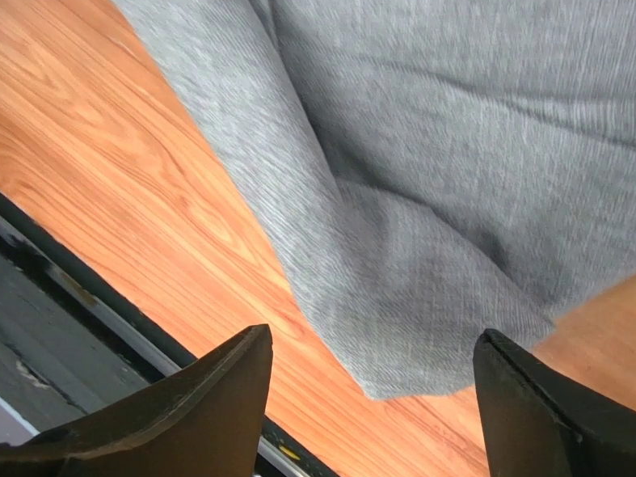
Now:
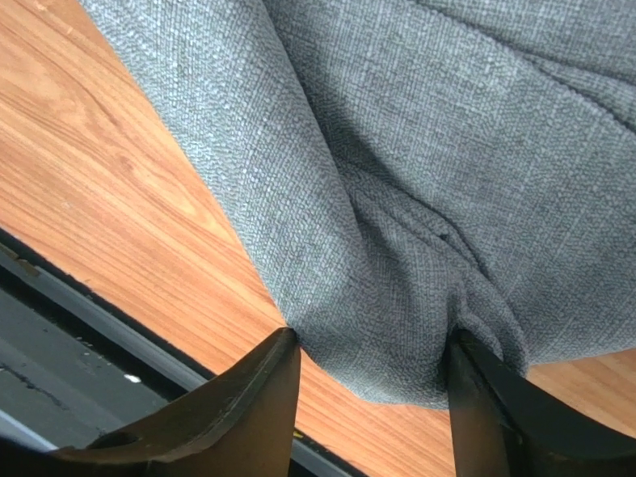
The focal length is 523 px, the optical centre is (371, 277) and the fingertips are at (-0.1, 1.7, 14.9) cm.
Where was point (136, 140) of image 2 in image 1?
[195, 184]
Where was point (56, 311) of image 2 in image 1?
[105, 332]
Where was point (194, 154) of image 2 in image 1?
[231, 170]
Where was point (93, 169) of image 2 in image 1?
[159, 207]
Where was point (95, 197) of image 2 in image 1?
[157, 229]
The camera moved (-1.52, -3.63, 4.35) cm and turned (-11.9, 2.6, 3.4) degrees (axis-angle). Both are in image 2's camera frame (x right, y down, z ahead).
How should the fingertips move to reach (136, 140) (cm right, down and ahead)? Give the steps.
In image 1: (195, 184)
Lens distortion: small
With the camera's turn undone = (195, 184) rotated by (11.9, -2.6, -3.4) degrees = (148, 76)
Parallax in y = 76 - 140 = -64 px
Pixels from centre = 76 - 277 = -201 px
Depth = (focal length × move down - pixels from centre × move ahead) / parallax = (523 × (-3.63) - (-201) × 4.35) / (-64) = (-1898.49 - (-874.35)) / (-64) = -1024.14 / (-64) = 16.0 cm
Right of the camera = (x - centre x) × depth / focal length = (136 - 371) × 16.0 / 523 = -7.2 cm
Down from the camera = (y - centre y) × depth / focal length = (140 - 277) × 16.0 / 523 = -4.2 cm
From the fingertips = (right, down, depth) - fingertips = (-7.2, -4.2, 16.0) - (-0.1, 1.7, 14.9) = (-7.1, -5.9, 1.1) cm
Between the fingers? no
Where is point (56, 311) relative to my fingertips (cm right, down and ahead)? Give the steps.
In image 1: (105, 332)
Lens distortion: small
With the camera's turn undone = (105, 332) rotated by (11.9, -2.6, -3.4) degrees = (76, 240)
Parallax in y = 240 - 311 = -71 px
Pixels from centre = 240 - 277 = -37 px
Depth = (focal length × move down - pixels from centre × move ahead) / parallax = (523 × (-3.63) - (-37) × 4.35) / (-71) = (-1898.49 - (-160.95)) / (-71) = -1737.54 / (-71) = 24.5 cm
Right of the camera = (x - centre x) × depth / focal length = (56 - 371) × 24.5 / 523 = -14.8 cm
Down from the camera = (y - centre y) × depth / focal length = (311 - 277) × 24.5 / 523 = 1.6 cm
From the fingertips = (right, down, depth) - fingertips = (-14.8, 1.6, 24.5) - (-0.1, 1.7, 14.9) = (-14.7, -0.1, 9.6) cm
Between the fingers? no
